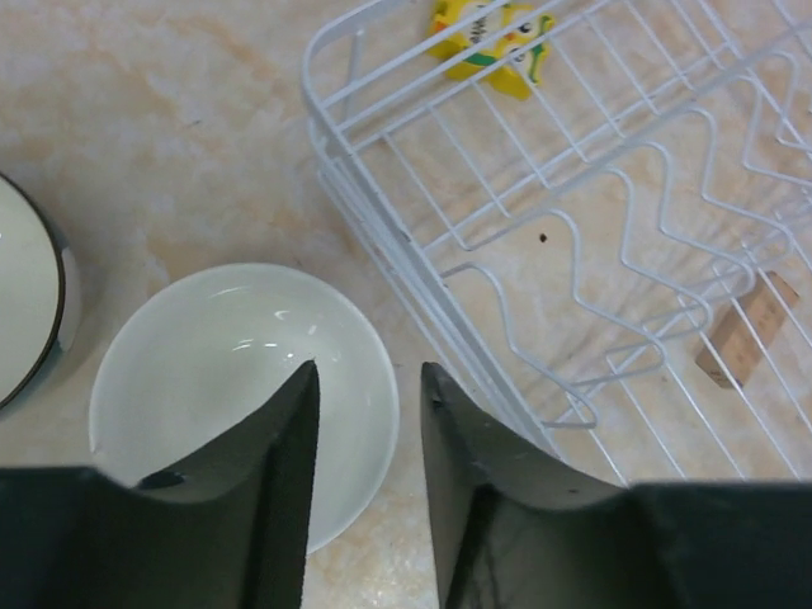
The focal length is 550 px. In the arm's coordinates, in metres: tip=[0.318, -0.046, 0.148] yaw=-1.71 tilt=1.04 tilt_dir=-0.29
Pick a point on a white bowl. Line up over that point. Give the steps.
White bowl: at (225, 333)
Going straight down, the gripper lands at: (303, 382)
Gap right in the picture ~ -0.039 m
Gap up in the picture ~ 0.022 m
Picture right, in the arm's axes = (cos(yaw), sin(yaw)) = (cos(-1.71), sin(-1.71)) = (-0.139, -0.990)
Picture up, in the arm's axes = (-sin(yaw), cos(yaw)) = (0.990, -0.139)
Move = gap right * picture right + gap up * picture up = -0.039 * (-0.139, -0.990) + 0.022 * (0.990, -0.139) = (0.027, 0.036) m
New position = tip + move = (0.318, -0.046) + (0.027, 0.036) = (0.345, -0.010) m
Length of the move = sqrt(0.027**2 + 0.036**2) = 0.045 m
Lined up already (within 0.02 m)? 0.045 >= 0.02, so no
